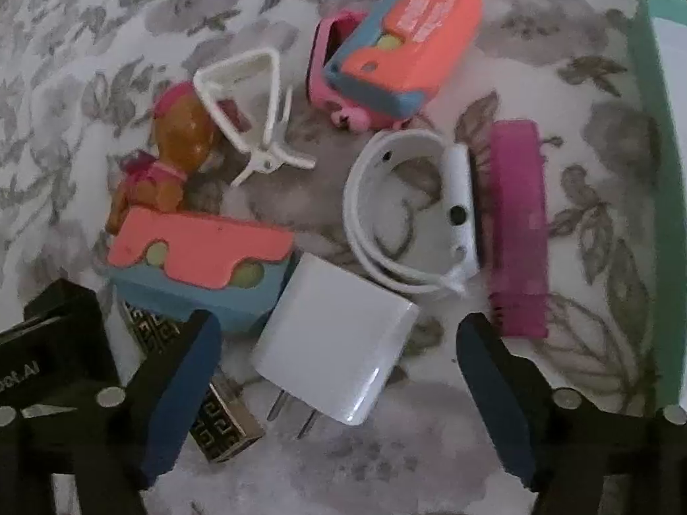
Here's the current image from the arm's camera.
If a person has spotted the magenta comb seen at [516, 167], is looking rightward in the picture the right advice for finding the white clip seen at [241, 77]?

No

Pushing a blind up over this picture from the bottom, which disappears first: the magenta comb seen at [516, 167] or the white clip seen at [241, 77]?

The magenta comb

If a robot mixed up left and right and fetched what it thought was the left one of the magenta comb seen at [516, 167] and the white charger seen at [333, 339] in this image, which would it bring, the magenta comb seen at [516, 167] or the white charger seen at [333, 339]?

The magenta comb

